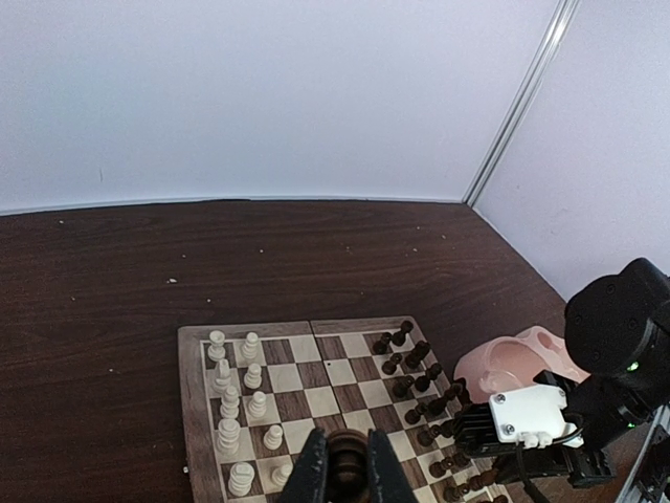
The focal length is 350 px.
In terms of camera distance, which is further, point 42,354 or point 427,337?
point 427,337

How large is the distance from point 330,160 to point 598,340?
22.58 inches

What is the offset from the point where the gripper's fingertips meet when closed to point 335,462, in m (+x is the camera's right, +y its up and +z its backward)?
(-0.003, -0.002, 0.007)

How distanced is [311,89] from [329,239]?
0.829ft

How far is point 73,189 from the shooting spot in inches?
17.11

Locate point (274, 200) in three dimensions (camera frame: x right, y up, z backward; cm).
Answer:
(-12.2, 10.8, -60.8)

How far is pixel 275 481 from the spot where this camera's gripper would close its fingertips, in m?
0.20

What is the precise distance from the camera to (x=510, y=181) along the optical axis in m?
0.85

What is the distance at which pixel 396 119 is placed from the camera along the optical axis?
65.8 centimetres

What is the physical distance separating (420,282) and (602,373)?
16.31 inches

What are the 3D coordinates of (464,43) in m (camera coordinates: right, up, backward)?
(0.244, 0.443, -0.594)

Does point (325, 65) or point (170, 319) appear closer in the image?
point (170, 319)

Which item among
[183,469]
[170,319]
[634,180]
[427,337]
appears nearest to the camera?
[183,469]

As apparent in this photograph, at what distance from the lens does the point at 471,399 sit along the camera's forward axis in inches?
14.75

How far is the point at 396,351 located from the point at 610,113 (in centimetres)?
71.5

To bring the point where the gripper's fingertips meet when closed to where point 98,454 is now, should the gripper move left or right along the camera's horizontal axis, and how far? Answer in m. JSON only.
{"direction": "left", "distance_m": 0.210}

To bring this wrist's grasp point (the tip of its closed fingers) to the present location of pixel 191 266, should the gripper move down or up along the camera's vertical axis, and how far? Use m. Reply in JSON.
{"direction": "up", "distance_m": 0.047}

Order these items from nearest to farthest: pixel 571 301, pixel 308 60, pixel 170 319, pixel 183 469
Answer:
1. pixel 571 301
2. pixel 183 469
3. pixel 170 319
4. pixel 308 60

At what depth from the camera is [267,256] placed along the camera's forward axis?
49.0cm

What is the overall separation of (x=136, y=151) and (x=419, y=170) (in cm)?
59.1

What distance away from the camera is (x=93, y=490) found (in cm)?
19.5

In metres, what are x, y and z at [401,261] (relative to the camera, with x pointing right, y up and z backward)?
(0.096, 0.001, -0.587)

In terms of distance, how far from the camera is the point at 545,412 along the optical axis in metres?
0.20

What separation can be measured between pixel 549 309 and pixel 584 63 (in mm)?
585

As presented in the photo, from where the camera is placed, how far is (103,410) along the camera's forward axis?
251 mm

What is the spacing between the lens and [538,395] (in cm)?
21.7
